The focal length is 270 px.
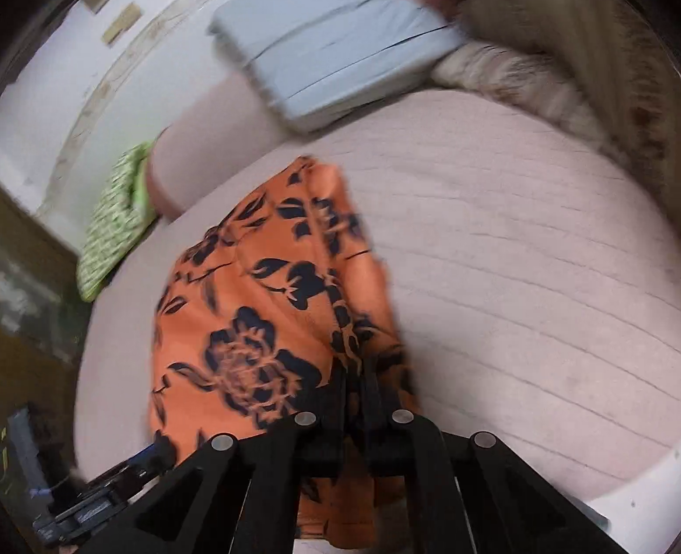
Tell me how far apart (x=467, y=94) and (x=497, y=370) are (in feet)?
1.38

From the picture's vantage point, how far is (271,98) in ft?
1.28

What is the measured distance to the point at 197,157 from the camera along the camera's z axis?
1.803 ft

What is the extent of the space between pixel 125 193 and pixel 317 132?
61.2 centimetres

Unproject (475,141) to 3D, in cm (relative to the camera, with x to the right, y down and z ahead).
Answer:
(16.3, -16.9, 27.3)

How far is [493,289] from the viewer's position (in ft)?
0.58

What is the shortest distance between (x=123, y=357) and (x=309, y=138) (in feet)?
1.86

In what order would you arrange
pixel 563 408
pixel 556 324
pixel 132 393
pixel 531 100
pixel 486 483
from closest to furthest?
pixel 486 483 < pixel 563 408 < pixel 556 324 < pixel 531 100 < pixel 132 393

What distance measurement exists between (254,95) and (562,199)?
588mm

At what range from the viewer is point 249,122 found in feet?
1.65

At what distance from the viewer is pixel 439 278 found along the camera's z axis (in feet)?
0.67

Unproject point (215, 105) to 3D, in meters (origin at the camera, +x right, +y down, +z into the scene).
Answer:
(-0.297, -0.411, 0.498)

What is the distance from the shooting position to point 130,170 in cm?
62.3

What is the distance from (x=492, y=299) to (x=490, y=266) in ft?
0.10

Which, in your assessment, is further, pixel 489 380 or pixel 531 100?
pixel 531 100

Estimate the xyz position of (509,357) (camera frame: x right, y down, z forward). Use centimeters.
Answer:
(11.1, 5.1, 14.6)

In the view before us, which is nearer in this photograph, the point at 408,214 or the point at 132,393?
the point at 408,214

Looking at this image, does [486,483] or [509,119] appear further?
[509,119]

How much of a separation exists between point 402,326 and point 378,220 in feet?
0.40

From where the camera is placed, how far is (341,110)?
0.40 meters

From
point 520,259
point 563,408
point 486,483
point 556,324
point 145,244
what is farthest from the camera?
point 145,244

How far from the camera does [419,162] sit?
0.29 meters

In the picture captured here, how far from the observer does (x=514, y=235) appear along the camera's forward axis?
19.0 cm
